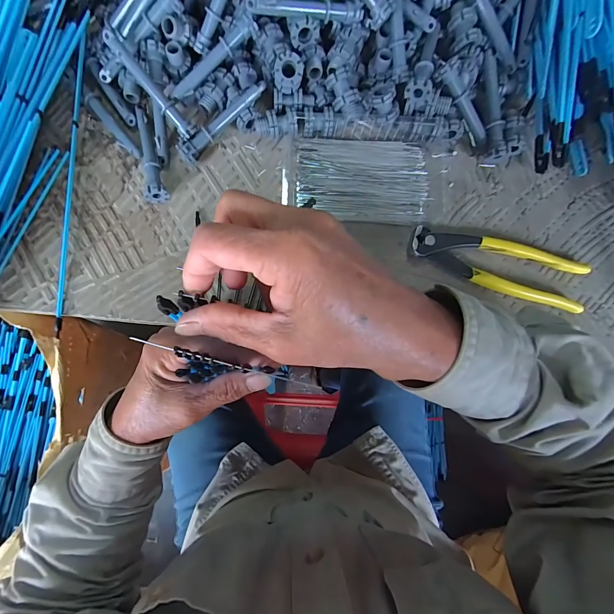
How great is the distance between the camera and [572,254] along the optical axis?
34.4cm

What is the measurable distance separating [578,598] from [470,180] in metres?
0.33

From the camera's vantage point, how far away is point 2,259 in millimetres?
288

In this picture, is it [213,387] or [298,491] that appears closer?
[213,387]

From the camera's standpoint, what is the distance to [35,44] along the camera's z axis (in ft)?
0.90

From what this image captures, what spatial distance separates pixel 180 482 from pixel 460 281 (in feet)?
1.48

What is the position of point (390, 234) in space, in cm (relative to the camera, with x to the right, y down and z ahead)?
(7.9, -6.9, 33.7)

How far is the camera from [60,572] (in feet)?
0.75

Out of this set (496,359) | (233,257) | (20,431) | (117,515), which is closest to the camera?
(233,257)

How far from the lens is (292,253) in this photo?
13.8cm

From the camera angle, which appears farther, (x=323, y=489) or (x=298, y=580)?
(x=323, y=489)

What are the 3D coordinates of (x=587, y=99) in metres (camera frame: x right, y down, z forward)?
(0.232, -0.171, 0.305)

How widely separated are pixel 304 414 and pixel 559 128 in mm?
896

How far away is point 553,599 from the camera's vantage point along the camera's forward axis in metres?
0.19

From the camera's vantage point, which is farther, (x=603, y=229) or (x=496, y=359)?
(x=603, y=229)

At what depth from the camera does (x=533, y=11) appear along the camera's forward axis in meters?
0.32

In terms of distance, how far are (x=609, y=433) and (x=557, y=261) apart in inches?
7.38

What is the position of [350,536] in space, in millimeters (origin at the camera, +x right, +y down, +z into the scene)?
(35, 187, 268)

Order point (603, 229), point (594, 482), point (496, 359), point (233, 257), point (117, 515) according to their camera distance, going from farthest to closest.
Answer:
point (603, 229), point (117, 515), point (594, 482), point (496, 359), point (233, 257)

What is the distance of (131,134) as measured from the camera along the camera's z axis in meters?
0.32

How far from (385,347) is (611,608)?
181 millimetres

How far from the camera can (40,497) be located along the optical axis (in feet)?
0.78

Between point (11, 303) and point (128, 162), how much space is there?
167mm
